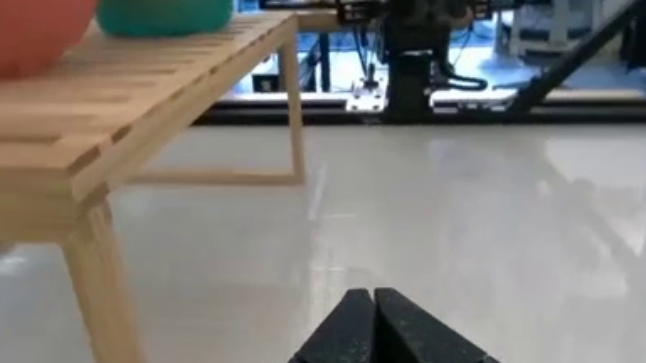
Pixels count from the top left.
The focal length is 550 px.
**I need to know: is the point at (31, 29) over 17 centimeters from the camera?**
Yes.

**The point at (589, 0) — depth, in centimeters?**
I'd say 306.4 centimeters.

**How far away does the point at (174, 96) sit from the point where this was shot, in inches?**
The depth is 10.2 inches.

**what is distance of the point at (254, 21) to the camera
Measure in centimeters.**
I'd say 48.8 centimeters.

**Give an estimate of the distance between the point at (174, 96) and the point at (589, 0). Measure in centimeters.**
Roughly 333.8 centimeters.

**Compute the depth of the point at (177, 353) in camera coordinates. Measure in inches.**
Around 14.0 inches.

